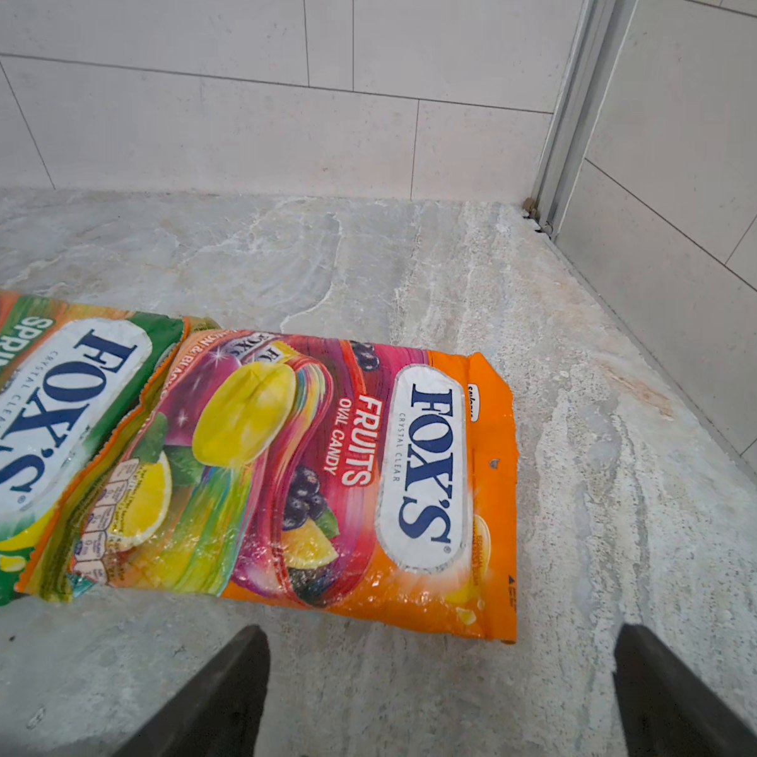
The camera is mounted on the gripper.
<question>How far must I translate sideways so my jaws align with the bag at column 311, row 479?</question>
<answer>Left by 4.5 cm</answer>
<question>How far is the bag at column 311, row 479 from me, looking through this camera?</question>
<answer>About 15.6 cm</answer>
